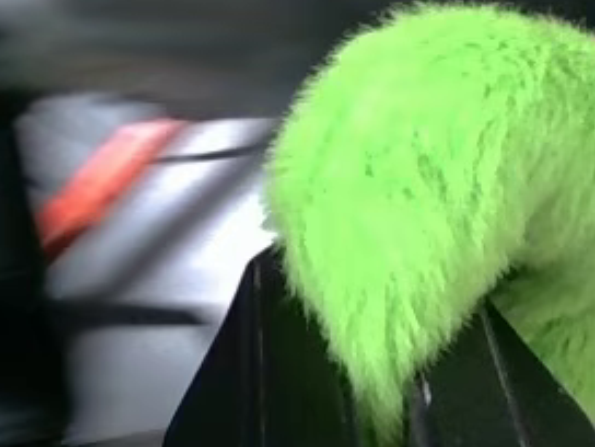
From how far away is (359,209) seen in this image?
6.9 cm

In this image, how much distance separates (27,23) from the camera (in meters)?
0.262

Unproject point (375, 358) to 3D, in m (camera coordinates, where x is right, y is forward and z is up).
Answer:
(0.006, 0.068, -0.011)

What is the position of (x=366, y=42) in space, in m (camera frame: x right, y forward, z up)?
(0.006, 0.075, 0.016)

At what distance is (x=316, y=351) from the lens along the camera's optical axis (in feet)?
0.230

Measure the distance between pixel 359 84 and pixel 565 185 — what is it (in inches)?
0.83

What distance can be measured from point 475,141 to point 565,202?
0.046 feet

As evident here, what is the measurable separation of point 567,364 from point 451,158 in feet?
0.109

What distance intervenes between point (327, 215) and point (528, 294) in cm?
2.4

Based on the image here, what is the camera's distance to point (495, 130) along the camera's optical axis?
0.230 feet

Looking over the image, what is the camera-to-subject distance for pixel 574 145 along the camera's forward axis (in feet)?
0.252

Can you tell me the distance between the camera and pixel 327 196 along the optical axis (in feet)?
0.231

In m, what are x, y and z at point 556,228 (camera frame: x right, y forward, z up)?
(0.024, 0.079, 0.000)

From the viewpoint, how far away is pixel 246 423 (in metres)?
0.066

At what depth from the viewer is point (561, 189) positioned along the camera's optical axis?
78 mm

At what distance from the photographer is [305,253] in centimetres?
7.1
